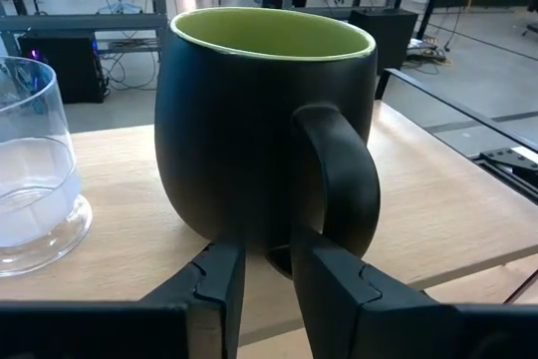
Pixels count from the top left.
[request] Gripper needs to line up with the cup. Right or left?
[reply] Left.
[request] Moving the cup horizontally to reach the dark mug: right or left?
[reply] Right.
[request] To head to the cup, should the dark mug move down or up in the image?
[reply] Down.
[request] Does a 14 mm forward stroke of the gripper carry the fingertips past the cup? Return a boolean.
[reply] False
